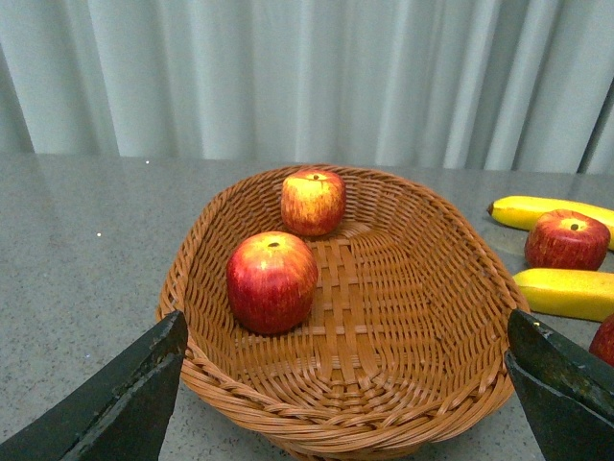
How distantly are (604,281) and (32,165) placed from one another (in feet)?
2.61

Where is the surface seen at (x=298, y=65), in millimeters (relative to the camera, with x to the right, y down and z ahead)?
(-13, -269, 602)

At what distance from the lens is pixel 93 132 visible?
0.70 m

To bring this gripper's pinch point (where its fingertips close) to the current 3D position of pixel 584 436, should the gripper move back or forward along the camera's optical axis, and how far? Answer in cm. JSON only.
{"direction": "back", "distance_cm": 2.8}

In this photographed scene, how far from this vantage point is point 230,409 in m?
0.17

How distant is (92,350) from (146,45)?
51.6 centimetres

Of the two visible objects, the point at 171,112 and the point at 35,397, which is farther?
the point at 171,112

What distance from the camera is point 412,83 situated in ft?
2.03

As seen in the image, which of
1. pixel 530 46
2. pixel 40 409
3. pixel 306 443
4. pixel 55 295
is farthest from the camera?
pixel 530 46

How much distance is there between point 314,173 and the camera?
40.8cm

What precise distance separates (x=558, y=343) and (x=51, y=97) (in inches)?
30.53

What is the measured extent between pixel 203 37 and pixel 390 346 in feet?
1.75

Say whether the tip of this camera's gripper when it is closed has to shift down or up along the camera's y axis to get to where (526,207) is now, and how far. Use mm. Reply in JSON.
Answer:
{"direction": "up", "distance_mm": 56}

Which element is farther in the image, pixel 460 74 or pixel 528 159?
pixel 528 159

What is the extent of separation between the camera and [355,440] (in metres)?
0.16

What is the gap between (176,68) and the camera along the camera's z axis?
0.63 m

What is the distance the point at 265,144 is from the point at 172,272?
0.47 meters

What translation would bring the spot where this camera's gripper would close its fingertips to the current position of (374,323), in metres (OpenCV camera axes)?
(0.045, 0.047, 0.200)

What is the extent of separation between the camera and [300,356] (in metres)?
0.27

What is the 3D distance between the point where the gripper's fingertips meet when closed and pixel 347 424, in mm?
88

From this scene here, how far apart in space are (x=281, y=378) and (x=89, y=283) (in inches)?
8.64

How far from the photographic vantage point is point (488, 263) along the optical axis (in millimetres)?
279

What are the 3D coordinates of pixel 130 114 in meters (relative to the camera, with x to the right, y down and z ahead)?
(-0.298, -0.205, 0.644)

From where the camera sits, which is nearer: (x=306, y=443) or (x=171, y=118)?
(x=306, y=443)

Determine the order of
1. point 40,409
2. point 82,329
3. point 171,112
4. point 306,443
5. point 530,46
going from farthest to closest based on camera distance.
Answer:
1. point 171,112
2. point 530,46
3. point 82,329
4. point 40,409
5. point 306,443

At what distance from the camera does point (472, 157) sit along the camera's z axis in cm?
67.9

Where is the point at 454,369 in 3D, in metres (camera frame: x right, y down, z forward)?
(0.098, 0.088, 0.253)
